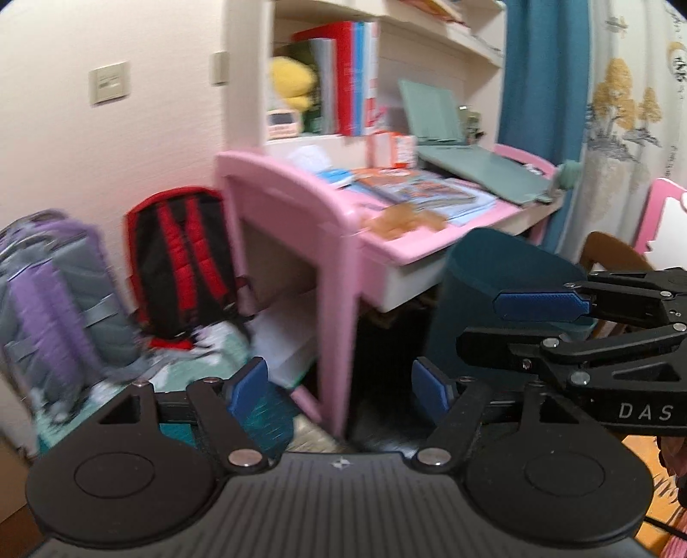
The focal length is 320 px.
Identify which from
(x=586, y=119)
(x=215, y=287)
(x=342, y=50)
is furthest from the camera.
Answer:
(x=586, y=119)

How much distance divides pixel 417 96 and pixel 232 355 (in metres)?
0.946

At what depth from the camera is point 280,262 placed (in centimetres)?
101.1

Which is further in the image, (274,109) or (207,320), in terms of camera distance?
(207,320)

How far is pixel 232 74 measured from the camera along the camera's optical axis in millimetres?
605

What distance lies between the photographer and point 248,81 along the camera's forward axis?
56.4 cm

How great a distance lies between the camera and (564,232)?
3.892 ft

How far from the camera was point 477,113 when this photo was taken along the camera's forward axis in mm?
1199

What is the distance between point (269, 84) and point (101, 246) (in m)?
0.482

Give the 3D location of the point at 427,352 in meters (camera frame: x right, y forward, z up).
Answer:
(0.136, 0.476, -0.105)

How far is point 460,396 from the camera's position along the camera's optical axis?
8.6 cm

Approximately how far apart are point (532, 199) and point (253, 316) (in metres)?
0.795

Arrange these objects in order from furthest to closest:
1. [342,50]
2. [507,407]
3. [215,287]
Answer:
[215,287] > [342,50] > [507,407]

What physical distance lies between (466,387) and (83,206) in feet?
2.649

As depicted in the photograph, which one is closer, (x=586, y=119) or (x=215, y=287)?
(x=215, y=287)

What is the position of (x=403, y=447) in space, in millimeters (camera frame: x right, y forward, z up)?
(107, 484, -273)

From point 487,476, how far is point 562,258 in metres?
0.537

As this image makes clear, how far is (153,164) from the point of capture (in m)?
0.633

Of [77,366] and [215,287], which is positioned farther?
[215,287]

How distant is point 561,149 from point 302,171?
1.168 metres

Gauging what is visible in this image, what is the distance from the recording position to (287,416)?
601mm

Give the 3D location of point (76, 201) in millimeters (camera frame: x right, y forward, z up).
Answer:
(-600, 536, 190)

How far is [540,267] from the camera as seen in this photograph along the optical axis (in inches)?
18.95
